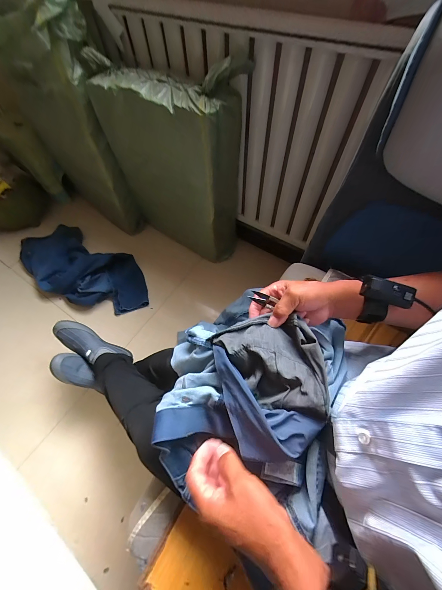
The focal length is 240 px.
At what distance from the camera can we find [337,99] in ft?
1.808

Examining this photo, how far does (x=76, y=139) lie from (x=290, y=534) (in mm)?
1277

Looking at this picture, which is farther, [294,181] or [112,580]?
[294,181]

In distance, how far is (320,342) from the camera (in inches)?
17.07

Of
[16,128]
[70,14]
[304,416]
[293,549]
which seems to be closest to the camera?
[293,549]

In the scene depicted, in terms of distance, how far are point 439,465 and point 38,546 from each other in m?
0.920

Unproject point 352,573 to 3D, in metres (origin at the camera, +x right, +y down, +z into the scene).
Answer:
(0.115, 0.244, 0.206)

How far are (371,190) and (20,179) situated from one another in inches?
68.97

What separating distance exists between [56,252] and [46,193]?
1.625 ft

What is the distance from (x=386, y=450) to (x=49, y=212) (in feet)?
5.986

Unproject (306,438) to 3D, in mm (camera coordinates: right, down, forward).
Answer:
(120, 201, 332)

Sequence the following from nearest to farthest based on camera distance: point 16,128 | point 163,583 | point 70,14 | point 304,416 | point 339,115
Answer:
point 304,416, point 163,583, point 339,115, point 70,14, point 16,128

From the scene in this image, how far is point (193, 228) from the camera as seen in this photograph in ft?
3.536

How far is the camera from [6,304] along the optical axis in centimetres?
119.4

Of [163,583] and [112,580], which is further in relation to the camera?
[112,580]

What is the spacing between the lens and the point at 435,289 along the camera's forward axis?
36.1 cm

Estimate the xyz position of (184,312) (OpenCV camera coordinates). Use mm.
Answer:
(-208, 100, 1335)

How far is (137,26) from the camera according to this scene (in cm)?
72.9

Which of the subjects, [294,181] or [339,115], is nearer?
[339,115]

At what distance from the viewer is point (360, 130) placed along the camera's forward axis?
59.6cm

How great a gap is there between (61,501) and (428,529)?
3.127 feet

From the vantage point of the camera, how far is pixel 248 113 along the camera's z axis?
0.785m

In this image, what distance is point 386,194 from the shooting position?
44.0 cm
